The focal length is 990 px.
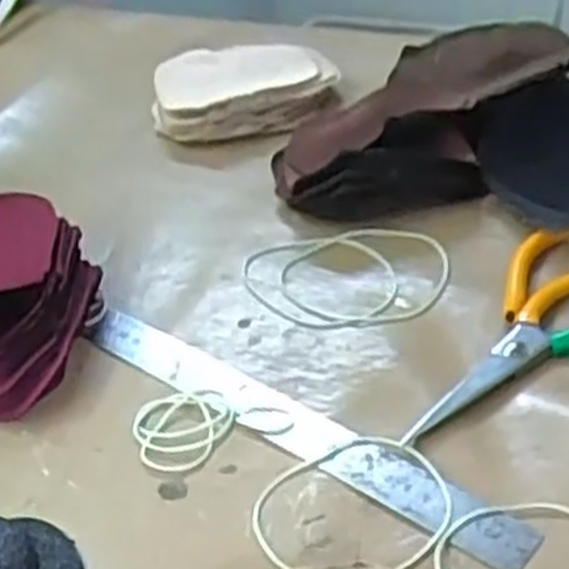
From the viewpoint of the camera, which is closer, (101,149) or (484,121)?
(484,121)

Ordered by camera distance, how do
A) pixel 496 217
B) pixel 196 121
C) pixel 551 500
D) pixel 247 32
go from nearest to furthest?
pixel 551 500 < pixel 496 217 < pixel 196 121 < pixel 247 32

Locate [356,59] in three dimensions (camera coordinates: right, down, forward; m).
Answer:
(0.054, -0.165, 0.757)

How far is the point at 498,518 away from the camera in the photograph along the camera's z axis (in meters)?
0.40

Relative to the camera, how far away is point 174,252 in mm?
553

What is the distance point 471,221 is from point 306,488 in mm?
199

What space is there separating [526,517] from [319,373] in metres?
0.12

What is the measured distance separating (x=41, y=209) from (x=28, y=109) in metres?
0.16

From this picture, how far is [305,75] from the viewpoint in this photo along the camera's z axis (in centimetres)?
65.7

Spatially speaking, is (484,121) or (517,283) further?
(484,121)

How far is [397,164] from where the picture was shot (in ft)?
1.75

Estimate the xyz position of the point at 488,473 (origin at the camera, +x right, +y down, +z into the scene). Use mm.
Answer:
(87, 81, 416)

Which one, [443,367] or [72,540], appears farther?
[443,367]

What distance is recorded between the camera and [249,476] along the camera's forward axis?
1.400 ft

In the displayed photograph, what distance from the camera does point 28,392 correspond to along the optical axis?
462 mm

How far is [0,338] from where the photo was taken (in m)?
0.46

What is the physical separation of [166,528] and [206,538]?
0.02m

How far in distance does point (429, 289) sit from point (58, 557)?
9.09 inches

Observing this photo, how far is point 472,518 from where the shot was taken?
39.8 cm

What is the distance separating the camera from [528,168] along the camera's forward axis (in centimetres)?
54.9

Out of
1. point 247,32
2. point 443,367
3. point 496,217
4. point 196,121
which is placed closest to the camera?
point 443,367

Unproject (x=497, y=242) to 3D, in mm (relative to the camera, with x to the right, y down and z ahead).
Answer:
(114, -22, 535)

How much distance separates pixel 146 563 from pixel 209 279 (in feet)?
0.60
